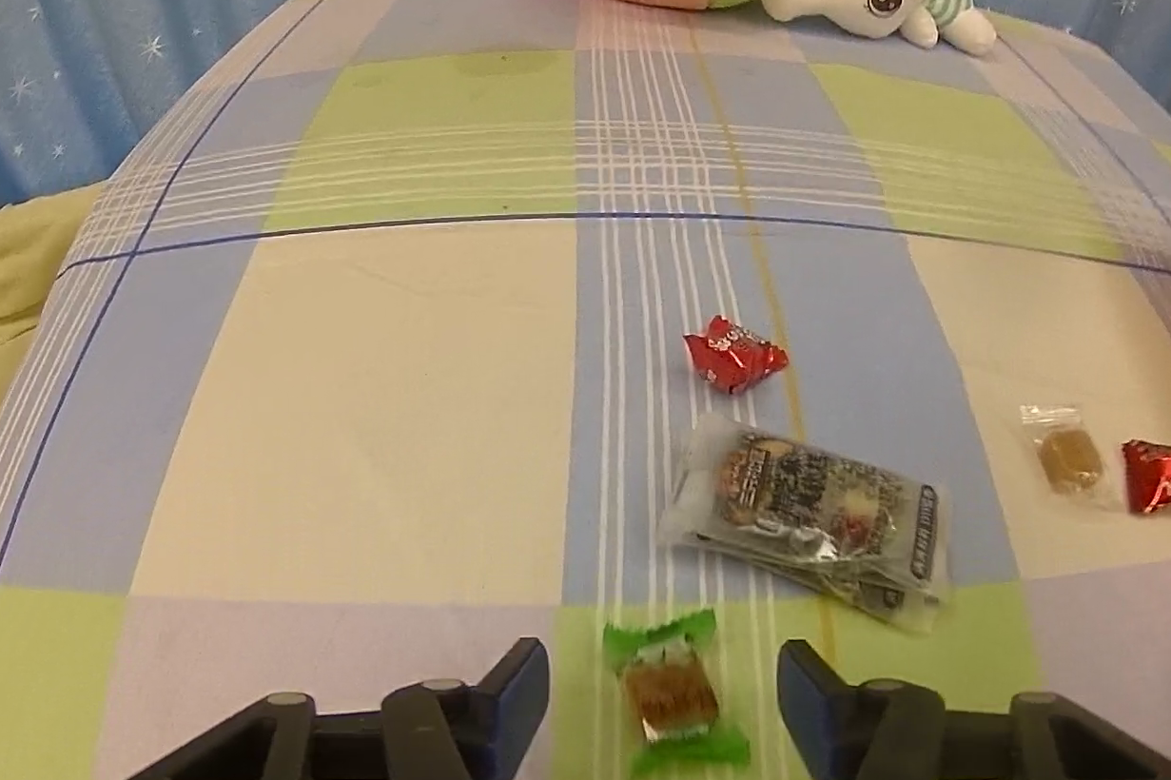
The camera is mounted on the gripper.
[request] Guess how far the checked worktop at (302, 412) is from the lens.
a) 225 mm b) 130 mm
[reply] a
[request] What would you say the width of the small red candy at (732, 354) is?
a) 15 mm b) 30 mm
[reply] b
[request] What's the camera depth reading for the green-wrapped candy at (674, 695)?
a) 173 mm b) 253 mm c) 370 mm d) 118 mm
[reply] a
